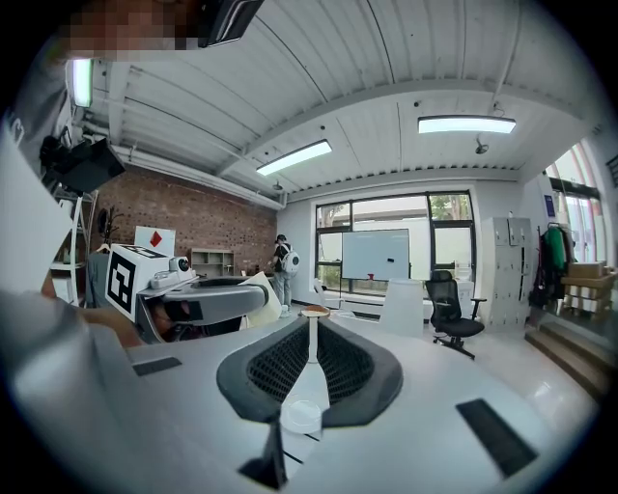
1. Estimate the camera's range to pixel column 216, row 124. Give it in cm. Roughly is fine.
approx. 142 centimeters
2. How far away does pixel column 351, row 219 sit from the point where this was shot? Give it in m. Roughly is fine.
approx. 3.35 meters
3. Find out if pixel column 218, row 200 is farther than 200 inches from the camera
no
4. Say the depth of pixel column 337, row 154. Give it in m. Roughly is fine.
approx. 2.21 meters
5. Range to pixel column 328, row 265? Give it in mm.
approx. 3680 millimeters
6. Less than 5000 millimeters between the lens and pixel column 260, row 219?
yes
